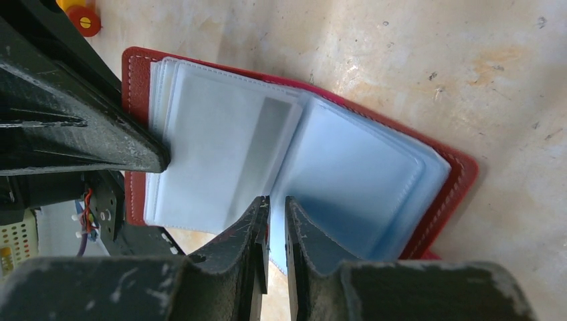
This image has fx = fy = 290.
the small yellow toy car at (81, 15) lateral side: left
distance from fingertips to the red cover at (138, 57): 9.0 centimeters
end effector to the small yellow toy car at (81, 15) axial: 20.7 centimeters
